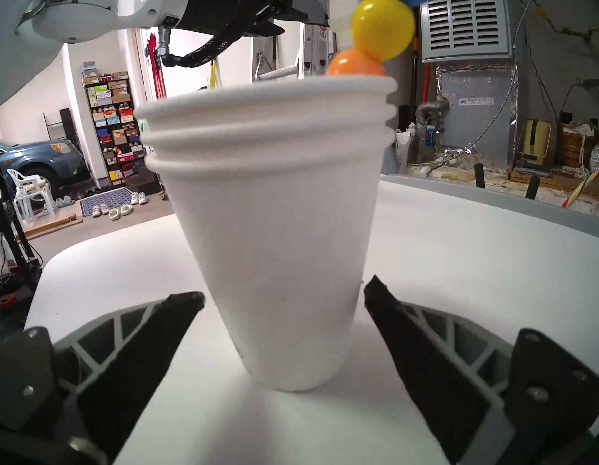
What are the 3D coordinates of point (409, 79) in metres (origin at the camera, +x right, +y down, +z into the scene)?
(0.636, -0.873, 1.452)

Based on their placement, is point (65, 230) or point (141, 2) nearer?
point (141, 2)

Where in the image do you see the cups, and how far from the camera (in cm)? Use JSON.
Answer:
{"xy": [269, 232], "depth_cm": 7.0}

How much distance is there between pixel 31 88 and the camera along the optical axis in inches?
152.71

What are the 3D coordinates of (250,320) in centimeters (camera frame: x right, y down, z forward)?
(-1.7, 3.1, 9.2)

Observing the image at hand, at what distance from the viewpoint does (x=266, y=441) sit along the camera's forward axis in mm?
97

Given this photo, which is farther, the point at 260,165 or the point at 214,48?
the point at 214,48

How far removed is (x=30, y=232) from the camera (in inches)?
102.47

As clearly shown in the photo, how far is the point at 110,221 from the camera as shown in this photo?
109.99 inches

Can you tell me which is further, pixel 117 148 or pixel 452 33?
pixel 117 148

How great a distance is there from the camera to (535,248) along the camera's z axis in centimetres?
20.5

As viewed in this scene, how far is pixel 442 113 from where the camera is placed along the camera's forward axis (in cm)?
120.8

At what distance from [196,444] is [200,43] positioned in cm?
275.2

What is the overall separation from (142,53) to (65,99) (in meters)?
2.827

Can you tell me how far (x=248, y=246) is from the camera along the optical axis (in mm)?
73

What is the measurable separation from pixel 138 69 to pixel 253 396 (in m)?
5.049

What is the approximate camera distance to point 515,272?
0.180 metres
